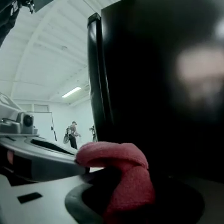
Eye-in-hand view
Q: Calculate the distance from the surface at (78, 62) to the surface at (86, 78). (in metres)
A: around 0.85 m
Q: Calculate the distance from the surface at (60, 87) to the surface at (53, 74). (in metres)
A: around 0.91 m
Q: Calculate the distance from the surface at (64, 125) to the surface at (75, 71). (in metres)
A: around 2.91 m
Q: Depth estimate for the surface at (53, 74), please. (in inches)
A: around 119 in
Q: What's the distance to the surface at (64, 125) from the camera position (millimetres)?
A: around 4889 mm
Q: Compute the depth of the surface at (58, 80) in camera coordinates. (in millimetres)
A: around 3439 mm
